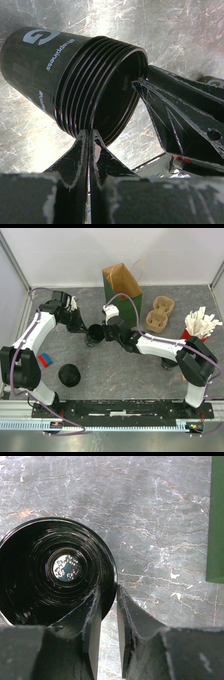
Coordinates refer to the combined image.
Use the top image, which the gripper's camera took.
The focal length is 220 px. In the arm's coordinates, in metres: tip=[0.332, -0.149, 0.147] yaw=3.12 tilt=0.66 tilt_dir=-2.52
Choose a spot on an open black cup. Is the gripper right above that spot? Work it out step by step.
Open black cup: at (41, 71)
Where the gripper would land: (27, 74)
Gap right in the picture ≈ -0.012 m (measured parallel to the ground, though from here the point appears right of the landing spot)
Gap up in the picture ≈ 0.032 m
Picture right, in the arm's axes = (cos(yaw), sin(yaw)) = (cos(3.12), sin(3.12)) = (-1.000, 0.022)
Picture up, in the arm's axes = (-sin(yaw), cos(yaw)) = (-0.022, -1.000)
Move = gap right × picture right + gap up × picture up = -0.012 × (-1.000, 0.022) + 0.032 × (-0.022, -1.000) = (0.011, -0.032) m
Goal = tip + move = (0.332, -0.149) + (0.011, -0.032) = (0.343, -0.181) m
Length of the move = √(0.011² + (-0.032)²) = 0.034 m
Lined up (within 0.02 m)? 0.034 ≥ 0.02, so no
